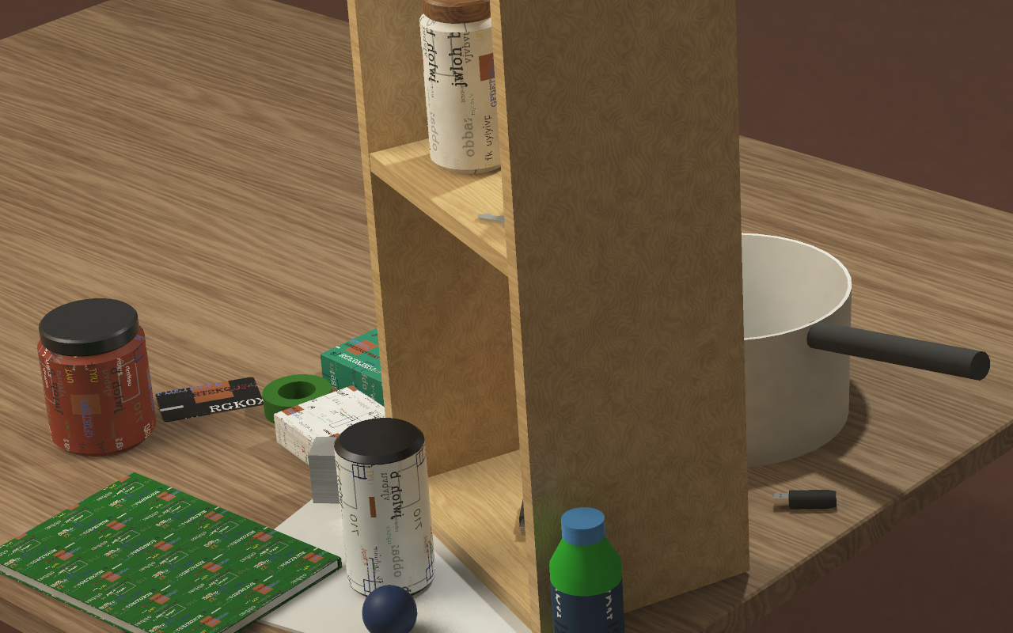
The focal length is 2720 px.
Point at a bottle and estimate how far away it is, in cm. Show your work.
Location: (586, 577)
Edge pixels: (550, 572), (621, 569)
Span in the image = sqrt((621 - 550)^2 + (572 - 569)^2) = 71 px
Physical span: about 4.9 cm
Distance = focal length * physical span / span in the image = 2720 * 4.9 / 71 = 187.7 cm
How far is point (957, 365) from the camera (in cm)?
200.7
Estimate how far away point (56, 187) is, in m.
2.758
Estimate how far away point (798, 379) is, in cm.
213.8
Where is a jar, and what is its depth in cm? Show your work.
Location: (96, 377)
Edge pixels: (85, 299), (107, 455)
Span in the image = sqrt((107 - 85)^2 + (455 - 299)^2) = 158 px
Physical span: about 13.1 cm
Distance = focal length * physical span / span in the image = 2720 * 13.1 / 158 = 225.5 cm
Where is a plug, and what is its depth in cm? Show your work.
Location: (806, 499)
Edge pixels: (773, 499), (836, 499)
Span in the image = 836 - 773 = 63 px
Physical span: about 4.8 cm
Distance = focal length * physical span / span in the image = 2720 * 4.8 / 63 = 207.2 cm
